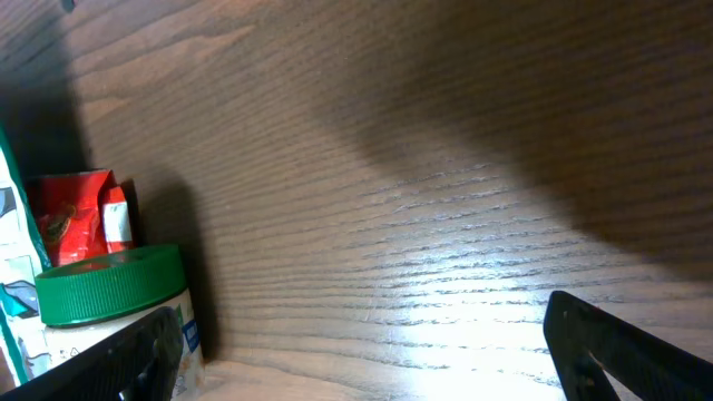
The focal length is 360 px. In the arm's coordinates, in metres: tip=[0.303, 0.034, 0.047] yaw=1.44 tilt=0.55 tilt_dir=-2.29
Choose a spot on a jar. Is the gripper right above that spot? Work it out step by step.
Jar: at (103, 291)
Where the gripper would land: (420, 266)
Offset right in the picture ≈ -0.136 m
Offset up in the picture ≈ -0.018 m
Picture right, in the arm's axes = (cos(yaw), sin(yaw)) = (cos(1.44), sin(1.44)) = (0.130, 0.991)
Picture up, in the arm's axes = (-sin(yaw), cos(yaw)) = (-0.991, 0.130)
Move = offset right × picture right + offset up × picture up = -0.136 × (0.130, 0.991) + (-0.018) × (-0.991, 0.130) = (0.000, -0.137) m
Target = tip + move = (0.303, 0.034) + (0.000, -0.137) = (0.303, -0.103) m
Length of the move = √(0.000² + (-0.137)²) = 0.137 m
Lined up (within 0.02 m)? 0.137 ≥ 0.02, so no
